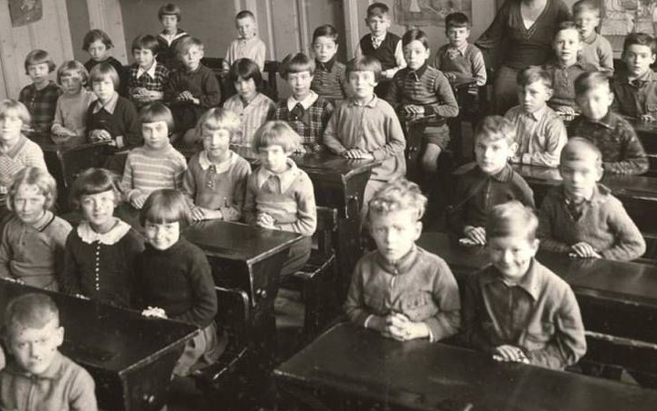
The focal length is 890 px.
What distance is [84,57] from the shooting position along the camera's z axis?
5785 millimetres

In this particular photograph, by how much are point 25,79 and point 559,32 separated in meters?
2.86

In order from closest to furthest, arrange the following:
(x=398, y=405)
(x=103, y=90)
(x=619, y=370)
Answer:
(x=398, y=405) < (x=619, y=370) < (x=103, y=90)

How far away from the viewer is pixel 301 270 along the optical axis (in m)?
3.44

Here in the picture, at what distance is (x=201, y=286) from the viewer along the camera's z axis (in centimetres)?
279

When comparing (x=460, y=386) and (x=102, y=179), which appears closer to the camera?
(x=460, y=386)

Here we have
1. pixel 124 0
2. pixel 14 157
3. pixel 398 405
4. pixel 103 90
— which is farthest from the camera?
pixel 124 0

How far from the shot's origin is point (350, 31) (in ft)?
19.6

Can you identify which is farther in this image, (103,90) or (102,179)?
(103,90)

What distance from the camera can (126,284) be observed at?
9.45 feet

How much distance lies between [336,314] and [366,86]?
1.18m

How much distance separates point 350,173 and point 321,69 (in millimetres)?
1907

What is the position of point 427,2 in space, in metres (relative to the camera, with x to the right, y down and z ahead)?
(0.64, -1.32, 5.79)

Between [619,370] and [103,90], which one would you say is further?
[103,90]

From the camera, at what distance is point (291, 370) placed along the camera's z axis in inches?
85.2

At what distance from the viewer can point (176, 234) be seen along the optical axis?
2.79 m

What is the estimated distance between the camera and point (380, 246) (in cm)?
250

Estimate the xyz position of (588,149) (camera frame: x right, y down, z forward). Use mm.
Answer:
(836, -182, 2901)

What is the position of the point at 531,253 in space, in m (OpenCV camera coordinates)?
(0.52, 0.12, 2.32)

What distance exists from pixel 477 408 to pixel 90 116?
342cm

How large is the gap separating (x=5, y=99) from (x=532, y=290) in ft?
8.79

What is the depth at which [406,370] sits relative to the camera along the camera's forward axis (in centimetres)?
212

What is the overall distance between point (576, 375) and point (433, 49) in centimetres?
420
